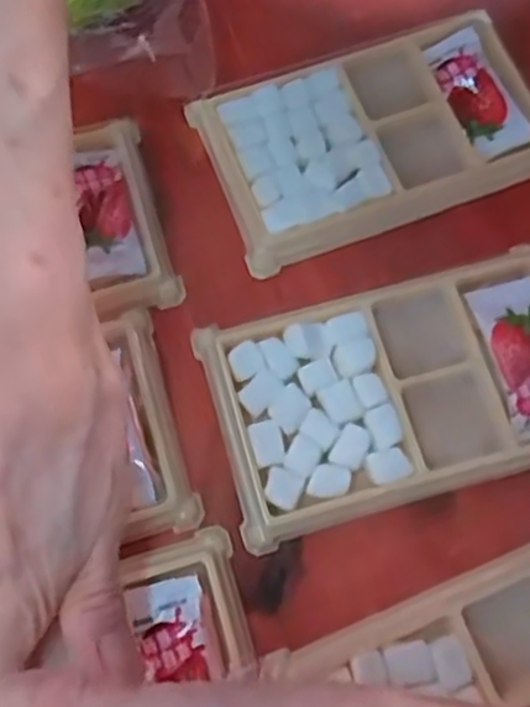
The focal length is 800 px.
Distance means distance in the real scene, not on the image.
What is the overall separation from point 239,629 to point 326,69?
0.701ft

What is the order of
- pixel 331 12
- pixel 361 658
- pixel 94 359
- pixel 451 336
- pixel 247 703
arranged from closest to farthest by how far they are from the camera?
pixel 247 703
pixel 94 359
pixel 361 658
pixel 451 336
pixel 331 12

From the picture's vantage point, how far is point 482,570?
284 mm

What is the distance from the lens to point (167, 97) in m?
0.315

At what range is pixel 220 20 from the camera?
0.335 metres

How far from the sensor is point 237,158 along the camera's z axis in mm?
307

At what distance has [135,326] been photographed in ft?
0.964

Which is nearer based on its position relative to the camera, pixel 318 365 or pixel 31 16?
pixel 31 16

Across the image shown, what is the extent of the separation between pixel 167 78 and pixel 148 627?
0.203 m

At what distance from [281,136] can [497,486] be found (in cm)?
15.4

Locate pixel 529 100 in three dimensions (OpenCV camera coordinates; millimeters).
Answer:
(107, -103, 322)

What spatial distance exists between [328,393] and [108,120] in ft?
0.456

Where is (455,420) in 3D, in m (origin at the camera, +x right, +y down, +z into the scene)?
(0.068, 0.023, 0.295)

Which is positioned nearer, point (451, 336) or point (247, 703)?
point (247, 703)

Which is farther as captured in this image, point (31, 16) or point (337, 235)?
point (337, 235)

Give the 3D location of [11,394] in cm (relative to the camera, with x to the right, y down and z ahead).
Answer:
(-7.1, 1.1, 22.3)

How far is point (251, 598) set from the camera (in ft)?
0.917

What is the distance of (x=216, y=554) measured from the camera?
0.901ft

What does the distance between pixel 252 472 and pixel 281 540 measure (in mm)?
25

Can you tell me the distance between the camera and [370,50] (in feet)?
1.067

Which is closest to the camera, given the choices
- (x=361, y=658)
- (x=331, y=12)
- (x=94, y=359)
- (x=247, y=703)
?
(x=247, y=703)

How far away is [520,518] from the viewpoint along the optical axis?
29.6 centimetres

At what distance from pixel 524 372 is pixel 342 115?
121mm
